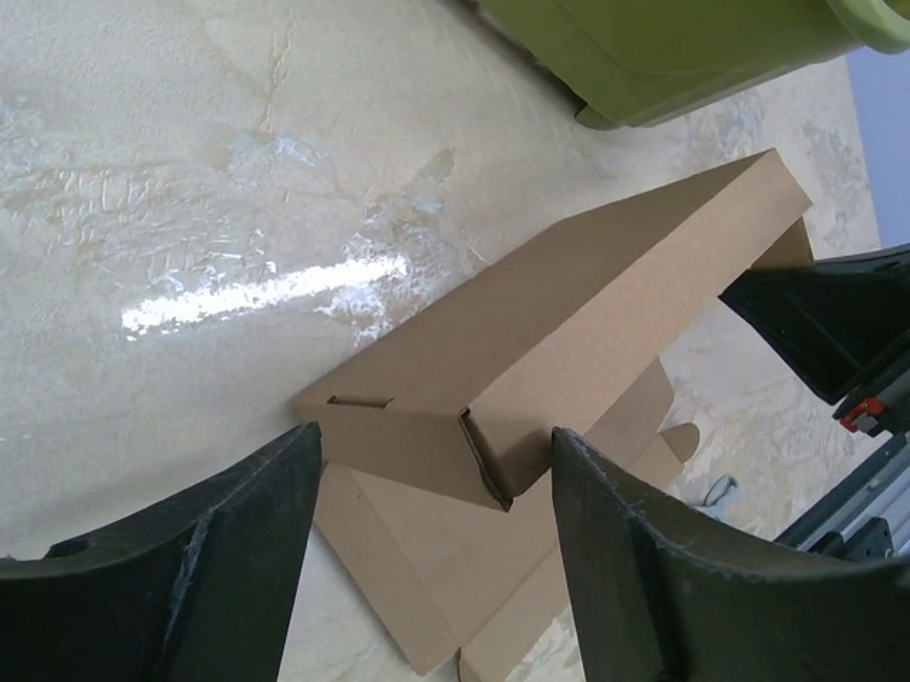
How far is the box @ column 437, row 419 from me, looking through this camera (centimeters)? Answer in JSON.
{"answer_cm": 14.8}
